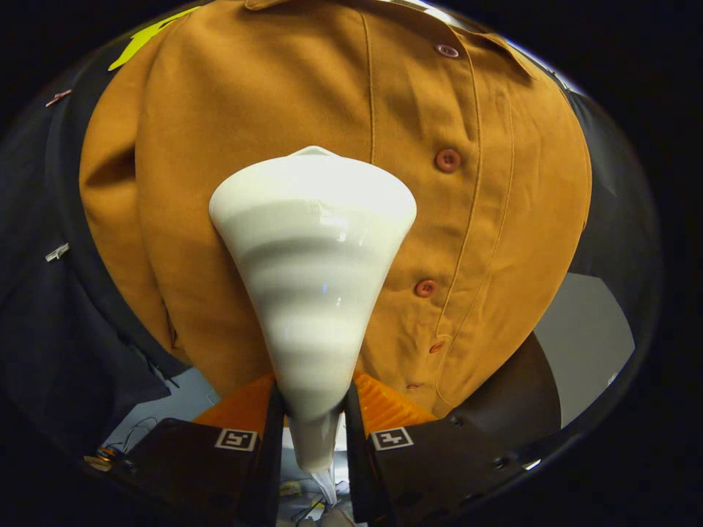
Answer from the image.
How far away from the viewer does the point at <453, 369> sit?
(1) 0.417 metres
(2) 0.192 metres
2
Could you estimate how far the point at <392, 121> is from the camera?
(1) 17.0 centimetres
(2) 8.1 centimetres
2
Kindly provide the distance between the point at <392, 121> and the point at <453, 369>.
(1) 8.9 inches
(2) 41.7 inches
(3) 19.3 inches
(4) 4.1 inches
1
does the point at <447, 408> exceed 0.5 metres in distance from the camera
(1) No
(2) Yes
1
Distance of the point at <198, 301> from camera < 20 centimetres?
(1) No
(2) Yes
2
